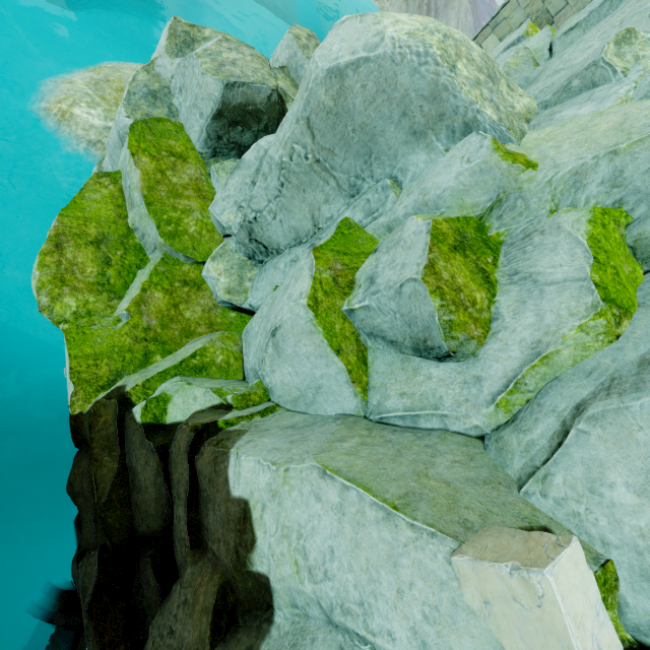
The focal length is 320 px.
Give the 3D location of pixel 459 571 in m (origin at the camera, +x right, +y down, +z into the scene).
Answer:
(0.65, 1.19, 1.57)

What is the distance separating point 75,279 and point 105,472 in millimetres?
3438

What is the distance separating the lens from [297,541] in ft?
8.27

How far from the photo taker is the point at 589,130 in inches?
138

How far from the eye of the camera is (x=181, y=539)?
11.8ft

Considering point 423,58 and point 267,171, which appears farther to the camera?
point 267,171

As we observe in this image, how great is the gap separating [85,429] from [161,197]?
449 cm

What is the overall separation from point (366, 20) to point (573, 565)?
5359mm

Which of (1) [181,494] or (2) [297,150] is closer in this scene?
(1) [181,494]

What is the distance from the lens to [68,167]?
9.20 m

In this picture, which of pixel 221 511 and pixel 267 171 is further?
pixel 267 171

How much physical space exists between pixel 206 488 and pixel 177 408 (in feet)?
5.49

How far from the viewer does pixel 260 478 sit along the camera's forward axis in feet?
9.24

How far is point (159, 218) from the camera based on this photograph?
6.45 m

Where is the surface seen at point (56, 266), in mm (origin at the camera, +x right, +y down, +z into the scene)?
(-4727, -1028, 5719)

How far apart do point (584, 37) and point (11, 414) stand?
14023mm

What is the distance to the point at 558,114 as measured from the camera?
4254 millimetres

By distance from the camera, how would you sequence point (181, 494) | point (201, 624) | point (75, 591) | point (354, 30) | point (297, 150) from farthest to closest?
point (75, 591), point (297, 150), point (354, 30), point (181, 494), point (201, 624)

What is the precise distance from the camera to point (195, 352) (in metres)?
5.57

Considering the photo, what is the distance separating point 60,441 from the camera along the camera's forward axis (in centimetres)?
728

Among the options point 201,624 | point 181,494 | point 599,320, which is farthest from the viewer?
point 181,494

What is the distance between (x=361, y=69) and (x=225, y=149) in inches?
186

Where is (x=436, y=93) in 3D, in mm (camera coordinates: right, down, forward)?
(1343, -2791, 3926)
